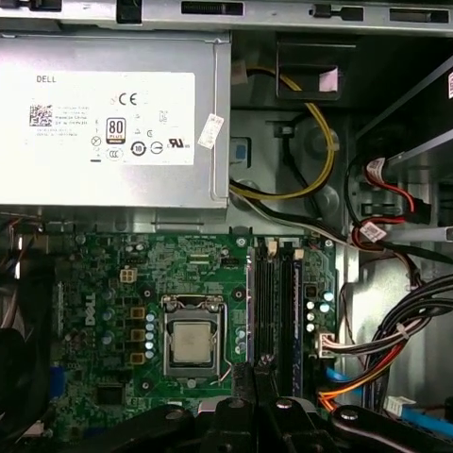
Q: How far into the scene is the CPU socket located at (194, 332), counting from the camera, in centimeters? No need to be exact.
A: 30 cm from the camera.
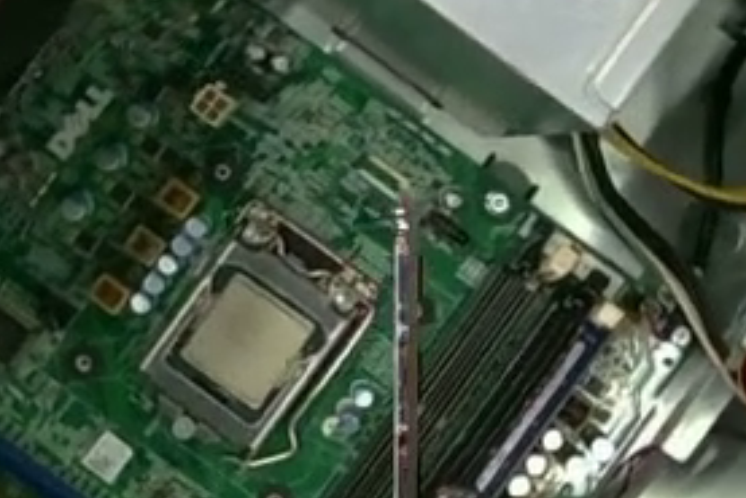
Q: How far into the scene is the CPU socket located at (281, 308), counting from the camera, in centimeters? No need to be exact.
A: 34 cm from the camera.
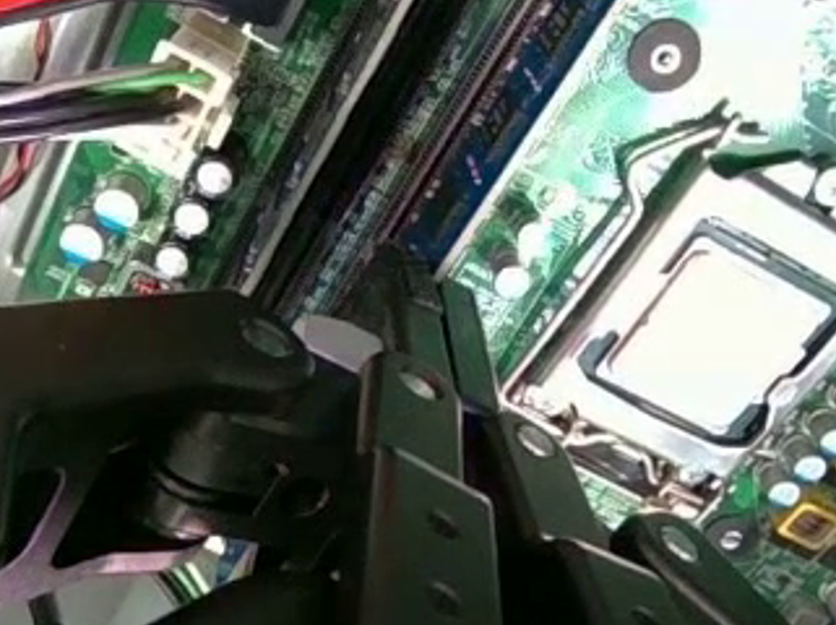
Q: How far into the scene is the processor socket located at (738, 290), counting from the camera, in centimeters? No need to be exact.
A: 19 cm from the camera.
